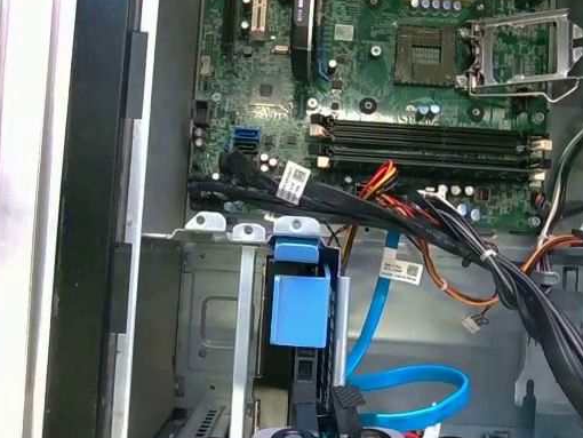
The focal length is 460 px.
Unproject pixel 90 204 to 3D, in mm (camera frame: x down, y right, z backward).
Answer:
(-5, -68, -155)

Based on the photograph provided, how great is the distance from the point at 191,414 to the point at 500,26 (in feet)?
1.117

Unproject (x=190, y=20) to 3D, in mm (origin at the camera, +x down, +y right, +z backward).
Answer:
(-128, -65, -296)

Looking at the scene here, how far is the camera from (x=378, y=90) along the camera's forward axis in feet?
1.045

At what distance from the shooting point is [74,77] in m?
0.157

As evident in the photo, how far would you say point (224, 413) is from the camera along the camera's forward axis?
0.971ft

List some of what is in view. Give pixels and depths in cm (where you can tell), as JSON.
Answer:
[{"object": "black connector", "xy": [238, 166], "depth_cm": 26.3}, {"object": "blue cable", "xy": [456, 393]}]

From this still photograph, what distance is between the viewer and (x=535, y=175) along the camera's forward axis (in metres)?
0.290

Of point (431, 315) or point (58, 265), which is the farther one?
point (431, 315)

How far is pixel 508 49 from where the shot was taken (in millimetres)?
318

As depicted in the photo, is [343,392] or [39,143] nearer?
[343,392]

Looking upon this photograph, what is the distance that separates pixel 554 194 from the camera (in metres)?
0.306

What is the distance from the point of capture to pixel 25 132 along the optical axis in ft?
1.108

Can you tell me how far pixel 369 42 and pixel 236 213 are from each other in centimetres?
15.2

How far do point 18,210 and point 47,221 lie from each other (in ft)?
0.075

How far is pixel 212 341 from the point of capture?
321 millimetres

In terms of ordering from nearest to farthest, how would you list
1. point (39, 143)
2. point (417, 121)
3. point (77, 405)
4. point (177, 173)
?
point (77, 405) → point (177, 173) → point (417, 121) → point (39, 143)

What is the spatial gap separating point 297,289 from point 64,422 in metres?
0.092
